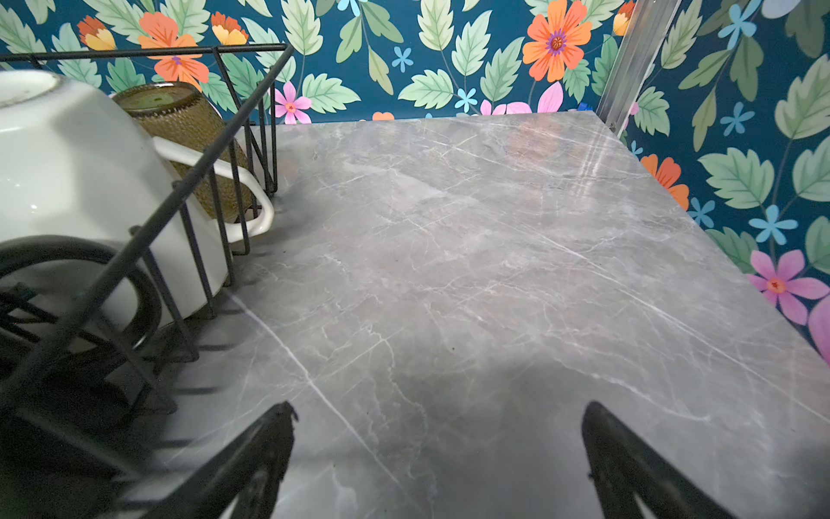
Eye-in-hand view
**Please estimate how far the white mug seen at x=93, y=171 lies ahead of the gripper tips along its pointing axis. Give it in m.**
0.060 meters.

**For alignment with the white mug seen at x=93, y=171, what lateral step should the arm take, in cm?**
Left: 13.9 centimeters.

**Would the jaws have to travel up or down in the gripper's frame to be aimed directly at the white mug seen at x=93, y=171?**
Up.

